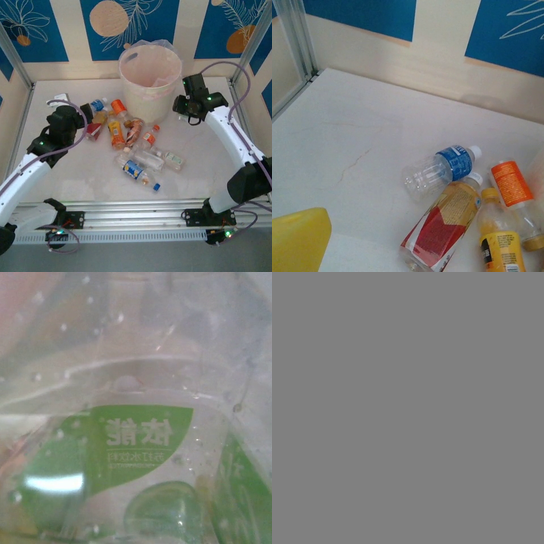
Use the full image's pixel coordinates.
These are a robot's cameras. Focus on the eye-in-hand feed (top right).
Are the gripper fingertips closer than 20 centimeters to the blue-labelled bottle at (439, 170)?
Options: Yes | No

No

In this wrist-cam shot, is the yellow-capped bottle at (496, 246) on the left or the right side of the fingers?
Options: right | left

right

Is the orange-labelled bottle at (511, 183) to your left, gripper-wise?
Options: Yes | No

No

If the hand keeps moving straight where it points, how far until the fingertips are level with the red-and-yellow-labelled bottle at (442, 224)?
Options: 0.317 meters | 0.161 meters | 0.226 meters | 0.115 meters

0.161 meters

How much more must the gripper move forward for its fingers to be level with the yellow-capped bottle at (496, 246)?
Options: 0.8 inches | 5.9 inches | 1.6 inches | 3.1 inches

5.9 inches

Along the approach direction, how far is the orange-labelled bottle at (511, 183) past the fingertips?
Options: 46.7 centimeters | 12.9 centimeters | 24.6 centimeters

24.6 centimeters

